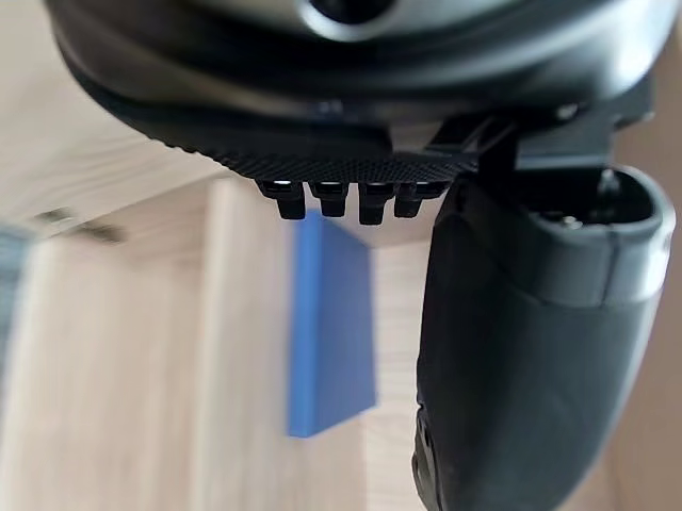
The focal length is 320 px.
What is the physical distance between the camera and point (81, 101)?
25.4 cm

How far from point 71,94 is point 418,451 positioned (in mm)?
348

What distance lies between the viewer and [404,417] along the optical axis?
1.679ft

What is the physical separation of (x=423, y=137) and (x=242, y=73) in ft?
0.09

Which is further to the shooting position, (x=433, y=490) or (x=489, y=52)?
(x=433, y=490)

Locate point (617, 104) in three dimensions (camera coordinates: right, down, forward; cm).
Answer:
(3.7, -2.3, 4.4)

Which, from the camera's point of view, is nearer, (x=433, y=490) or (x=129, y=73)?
(x=129, y=73)

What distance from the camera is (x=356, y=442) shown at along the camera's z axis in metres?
0.51

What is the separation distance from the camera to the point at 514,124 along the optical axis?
4.6cm

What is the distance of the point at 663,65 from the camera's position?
21.4 centimetres

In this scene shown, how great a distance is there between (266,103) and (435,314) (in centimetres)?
4.6

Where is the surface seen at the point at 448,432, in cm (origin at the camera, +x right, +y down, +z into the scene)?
(1.8, 3.1, 6.1)

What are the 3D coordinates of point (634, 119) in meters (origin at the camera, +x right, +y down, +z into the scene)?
(0.040, -0.021, 0.044)

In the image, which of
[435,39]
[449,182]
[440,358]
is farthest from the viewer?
[449,182]

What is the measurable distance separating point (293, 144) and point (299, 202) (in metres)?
0.10

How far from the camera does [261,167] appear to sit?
0.08m

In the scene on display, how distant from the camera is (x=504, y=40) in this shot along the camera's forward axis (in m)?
0.04

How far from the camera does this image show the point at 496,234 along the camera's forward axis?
4.7 centimetres

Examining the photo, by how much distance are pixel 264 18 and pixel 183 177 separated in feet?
1.09

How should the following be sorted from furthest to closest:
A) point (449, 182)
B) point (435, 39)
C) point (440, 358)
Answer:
point (449, 182), point (440, 358), point (435, 39)

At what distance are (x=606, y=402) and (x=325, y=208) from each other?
0.14 m

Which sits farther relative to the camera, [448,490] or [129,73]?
[448,490]

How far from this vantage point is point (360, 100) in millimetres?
44
